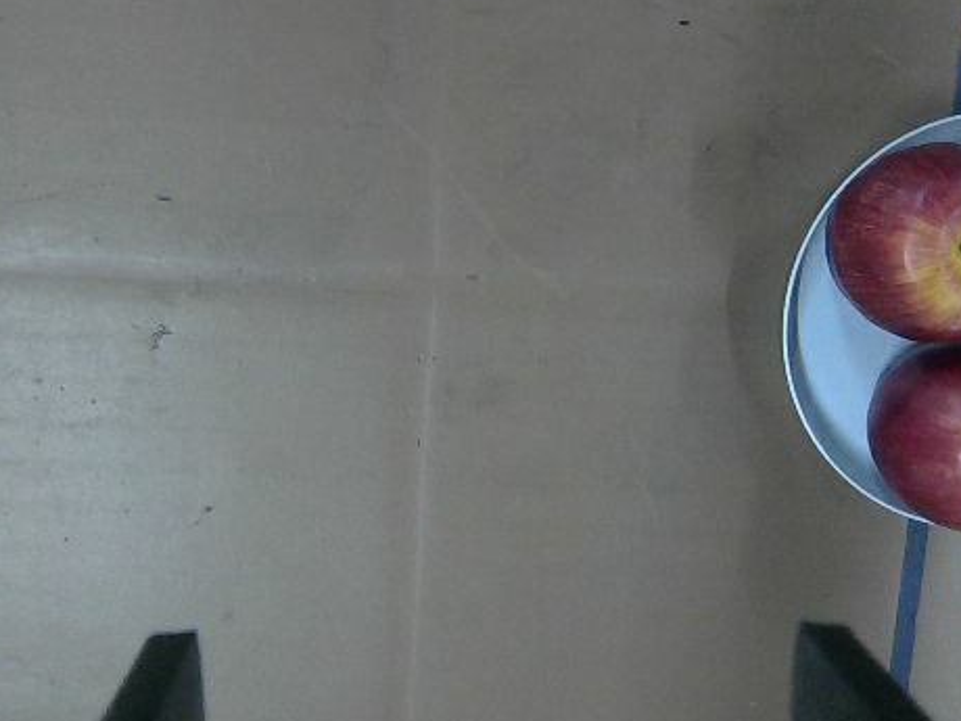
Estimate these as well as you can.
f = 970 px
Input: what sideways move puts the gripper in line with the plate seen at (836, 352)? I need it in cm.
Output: right by 17 cm
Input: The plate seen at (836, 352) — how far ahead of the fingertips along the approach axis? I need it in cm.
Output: around 27 cm
